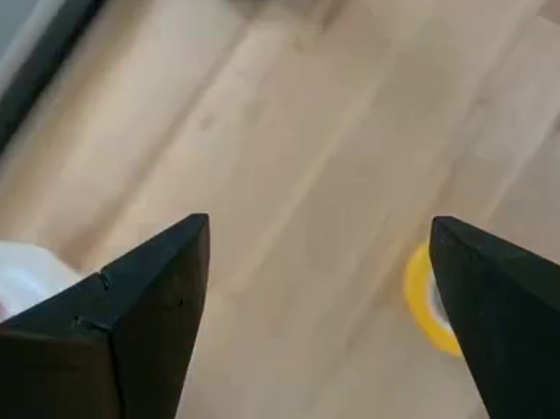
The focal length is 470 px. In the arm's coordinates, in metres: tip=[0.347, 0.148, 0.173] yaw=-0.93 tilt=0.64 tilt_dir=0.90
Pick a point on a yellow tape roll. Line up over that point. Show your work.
Yellow tape roll: pixel (418, 272)
Where the gripper would land: (352, 271)
Error right in the picture: about 0.034 m
Error up in the picture: about -0.002 m
Picture right, in the arm's axes = (cos(yaw), sin(yaw)) = (cos(-0.93), sin(-0.93)) = (0.598, -0.802)
Picture up, in the arm's axes = (-sin(yaw), cos(yaw)) = (0.802, 0.598)
Move = error right * picture right + error up * picture up = 0.034 * (0.598, -0.802) + (-0.002) * (0.802, 0.598) = (0.019, -0.028) m
Target = tip + move = (0.347, 0.148) + (0.019, -0.028) = (0.366, 0.120) m
Distance to move = sqrt(0.019^2 + (-0.028)^2) = 0.034 m
Lined up before moving (within 0.02 m)? 0.034 >= 0.02, so no
